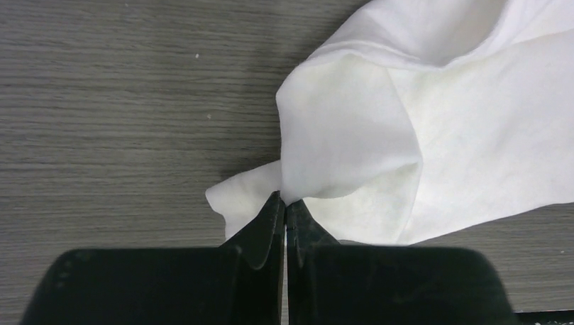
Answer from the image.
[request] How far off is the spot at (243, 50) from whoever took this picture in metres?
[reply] 0.152 metres.
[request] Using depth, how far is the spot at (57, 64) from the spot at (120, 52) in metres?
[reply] 0.030 metres.
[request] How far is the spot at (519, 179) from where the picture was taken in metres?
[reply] 0.186 metres.
